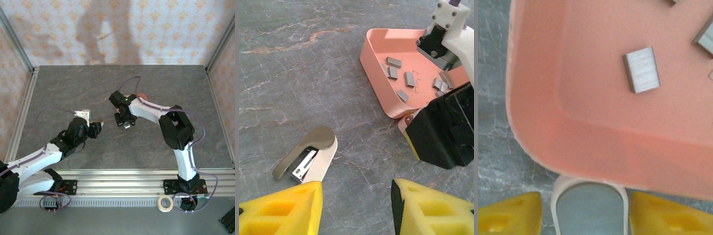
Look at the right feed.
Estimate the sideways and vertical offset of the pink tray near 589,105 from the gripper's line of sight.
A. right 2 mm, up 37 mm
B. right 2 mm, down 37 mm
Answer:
A
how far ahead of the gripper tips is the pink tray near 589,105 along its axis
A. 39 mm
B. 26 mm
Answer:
B
